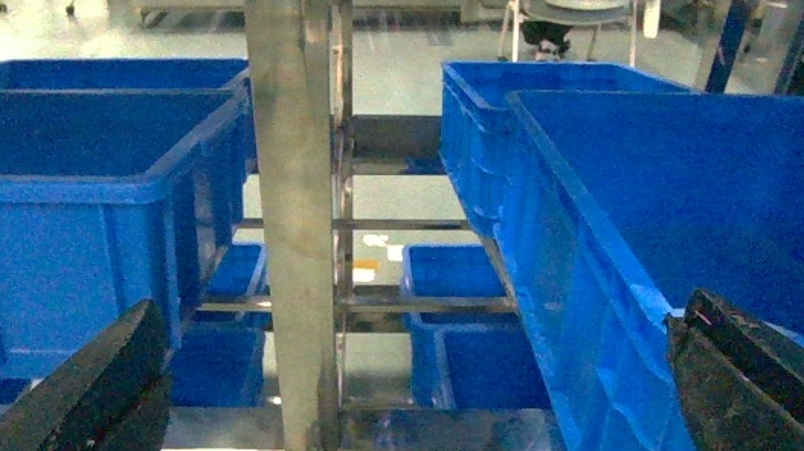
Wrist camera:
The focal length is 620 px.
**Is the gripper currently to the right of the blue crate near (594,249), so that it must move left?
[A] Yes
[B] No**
B

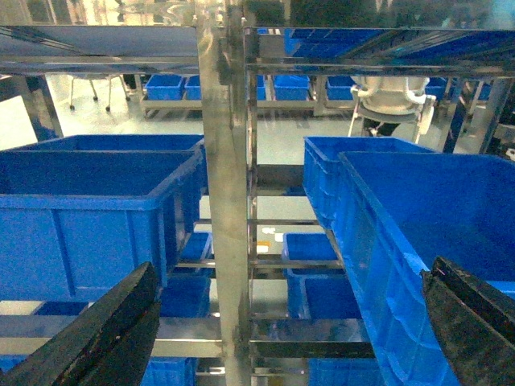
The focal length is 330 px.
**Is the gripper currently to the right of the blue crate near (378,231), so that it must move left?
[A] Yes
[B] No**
B

